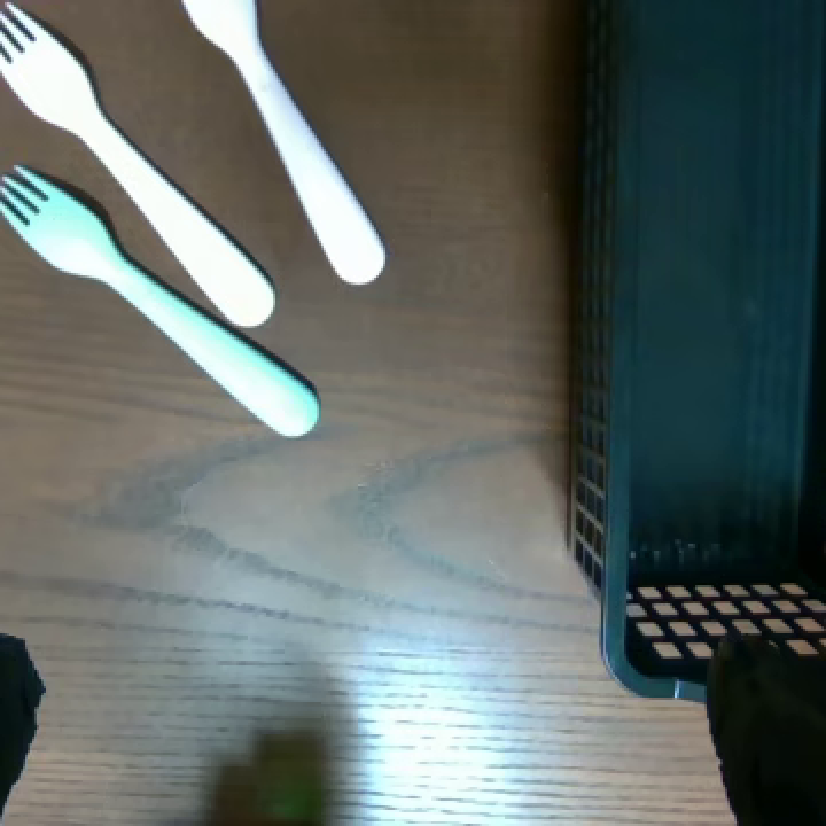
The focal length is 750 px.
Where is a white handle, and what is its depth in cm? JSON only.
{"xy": [216, 265], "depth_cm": 30.2}
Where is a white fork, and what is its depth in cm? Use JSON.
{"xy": [44, 72], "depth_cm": 29.1}
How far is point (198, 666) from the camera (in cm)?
32.4
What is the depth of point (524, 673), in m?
0.33
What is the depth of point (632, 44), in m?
0.22
